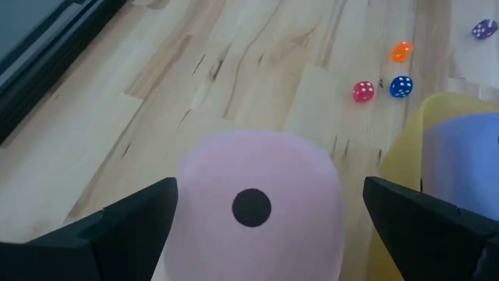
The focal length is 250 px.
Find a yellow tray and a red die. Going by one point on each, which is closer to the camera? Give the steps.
Yellow tray: at (446, 105), depth ≈ 14.9 cm
Red die: at (362, 88), depth ≈ 22.0 cm
Compare the depths: 14.9 < 22.0
Answer: yellow tray
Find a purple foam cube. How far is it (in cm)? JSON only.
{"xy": [460, 176], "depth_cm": 11.5}
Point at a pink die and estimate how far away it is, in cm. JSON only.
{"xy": [257, 229], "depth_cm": 10.5}
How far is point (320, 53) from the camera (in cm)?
25.5
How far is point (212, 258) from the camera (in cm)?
10.2
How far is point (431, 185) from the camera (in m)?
0.128
